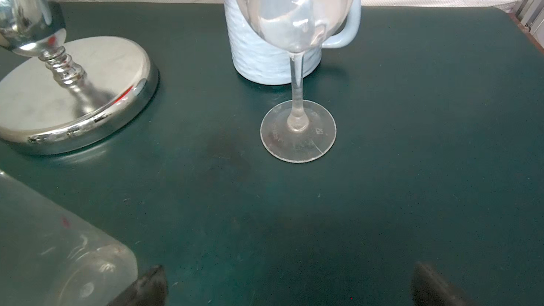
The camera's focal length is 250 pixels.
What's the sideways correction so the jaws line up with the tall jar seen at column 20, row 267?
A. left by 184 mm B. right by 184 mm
A
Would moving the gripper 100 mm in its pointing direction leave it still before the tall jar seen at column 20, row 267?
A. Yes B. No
B
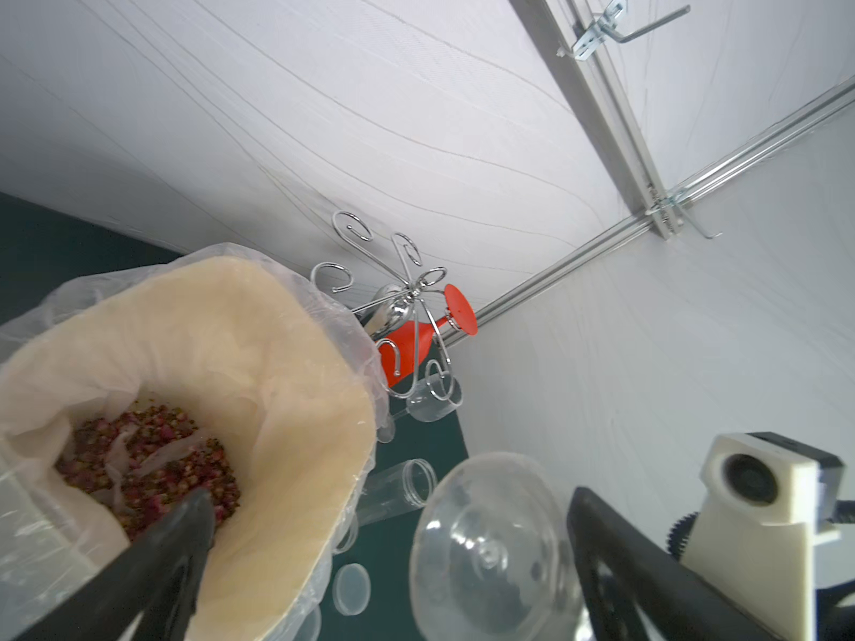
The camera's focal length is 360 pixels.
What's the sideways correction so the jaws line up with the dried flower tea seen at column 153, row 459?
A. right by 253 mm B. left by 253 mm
B
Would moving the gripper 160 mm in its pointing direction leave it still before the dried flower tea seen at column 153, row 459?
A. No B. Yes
B
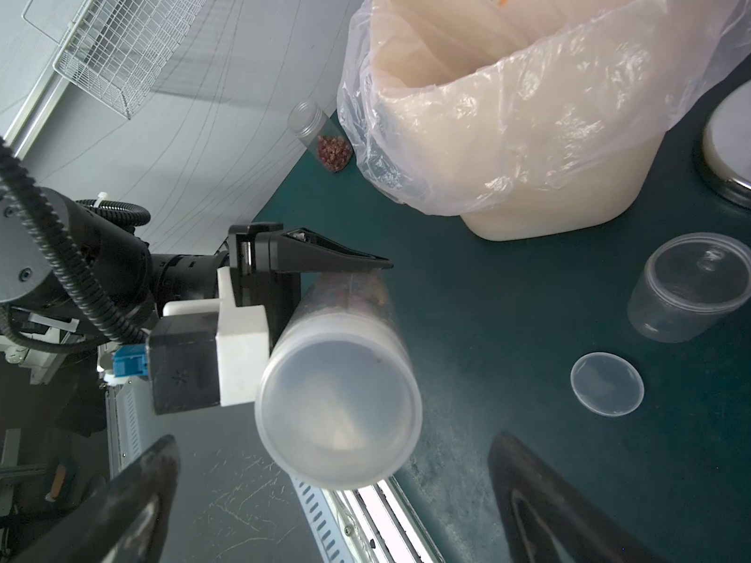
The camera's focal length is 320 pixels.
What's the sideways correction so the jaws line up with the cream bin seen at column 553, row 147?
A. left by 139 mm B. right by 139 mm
B
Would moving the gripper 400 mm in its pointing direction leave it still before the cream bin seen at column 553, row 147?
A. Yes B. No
B
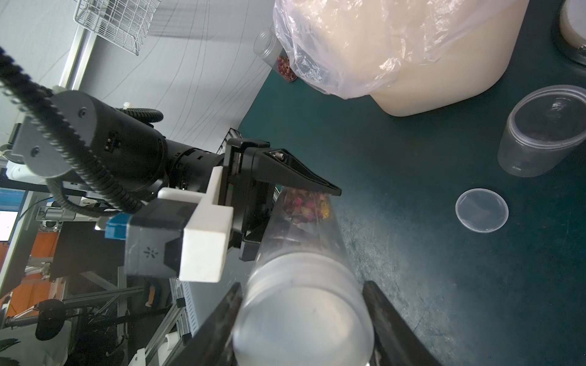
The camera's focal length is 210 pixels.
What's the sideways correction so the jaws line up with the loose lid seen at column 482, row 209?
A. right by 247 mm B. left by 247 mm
A
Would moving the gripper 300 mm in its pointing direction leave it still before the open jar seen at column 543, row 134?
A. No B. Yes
A
